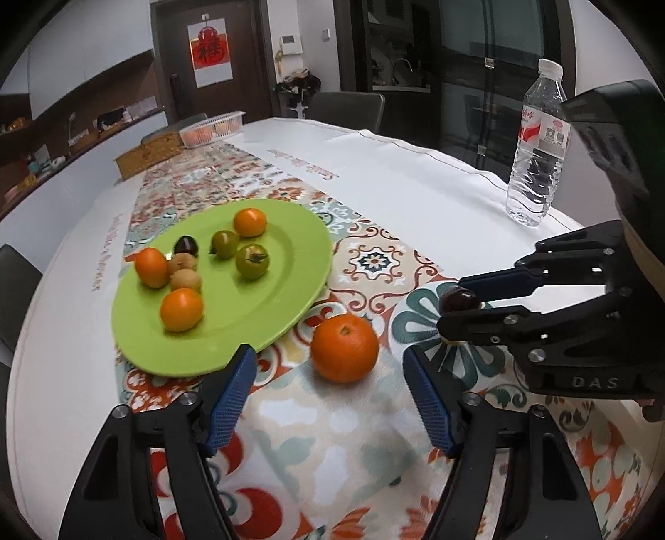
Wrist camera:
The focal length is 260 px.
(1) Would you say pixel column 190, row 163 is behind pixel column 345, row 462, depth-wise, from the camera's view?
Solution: yes
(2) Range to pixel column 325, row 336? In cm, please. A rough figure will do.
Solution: 13 cm
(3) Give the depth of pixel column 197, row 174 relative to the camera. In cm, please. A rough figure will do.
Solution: 47 cm
